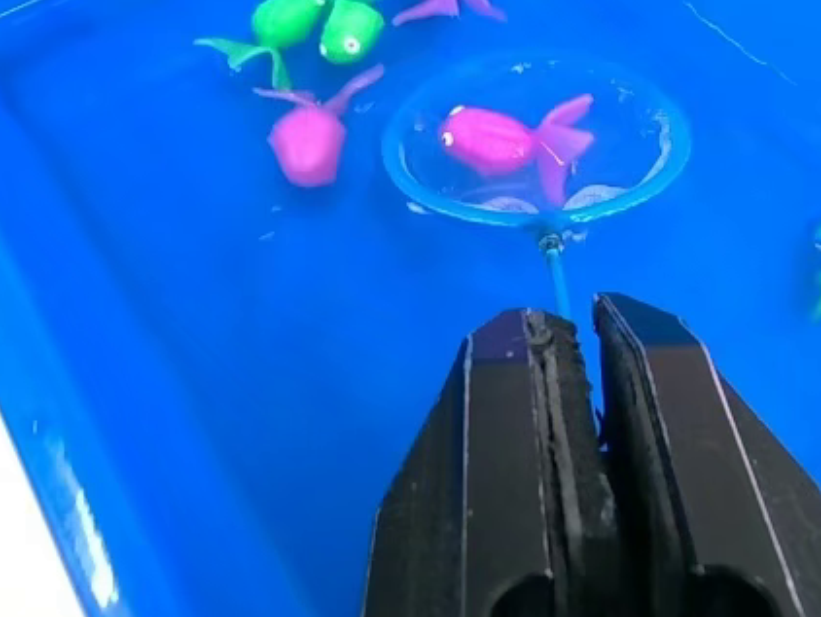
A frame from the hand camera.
How far is the green toy fish at (353, 30) from me, looking through this camera, in cm? A rough figure will do.
Answer: 22
